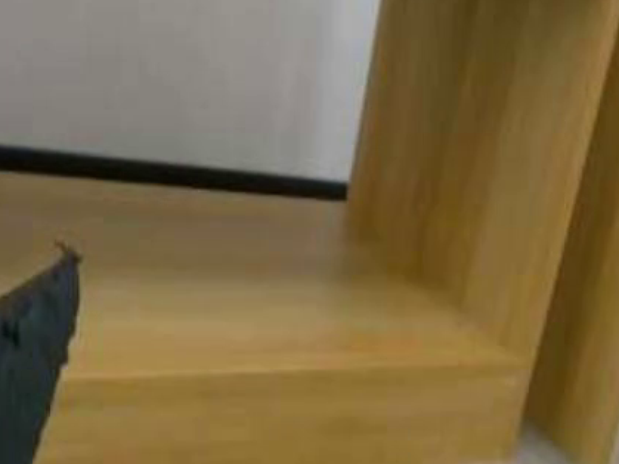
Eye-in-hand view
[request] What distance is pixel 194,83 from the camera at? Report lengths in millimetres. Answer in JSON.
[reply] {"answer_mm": 1188}
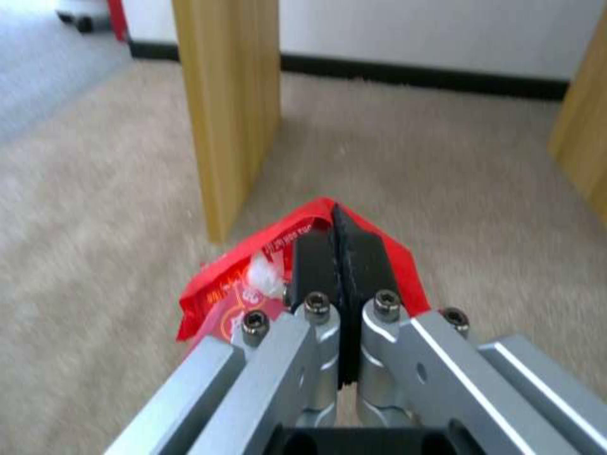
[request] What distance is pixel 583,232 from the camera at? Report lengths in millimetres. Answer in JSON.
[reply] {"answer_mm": 546}
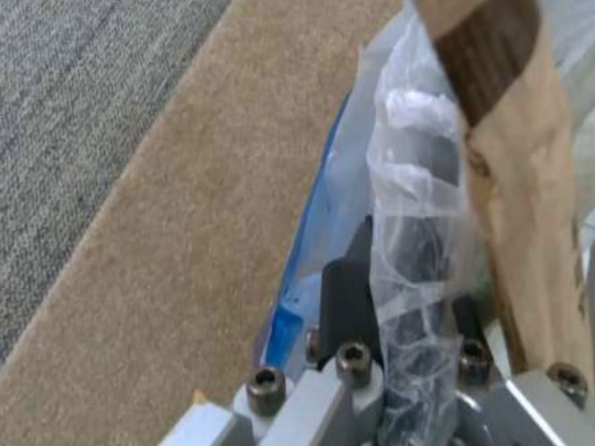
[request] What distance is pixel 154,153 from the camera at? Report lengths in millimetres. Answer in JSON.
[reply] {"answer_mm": 424}
